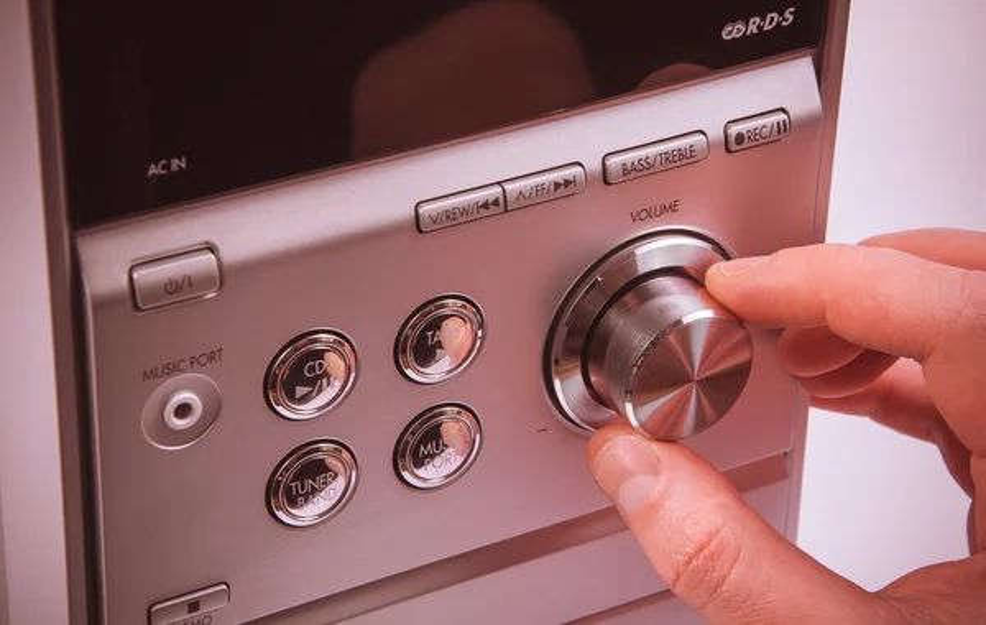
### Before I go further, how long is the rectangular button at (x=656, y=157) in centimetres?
2.4 cm

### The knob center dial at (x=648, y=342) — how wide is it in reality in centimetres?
5.2 cm

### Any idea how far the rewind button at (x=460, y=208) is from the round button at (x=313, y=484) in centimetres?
7.1 cm

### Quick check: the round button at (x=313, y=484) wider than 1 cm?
Yes

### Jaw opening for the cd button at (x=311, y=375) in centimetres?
2.2 cm

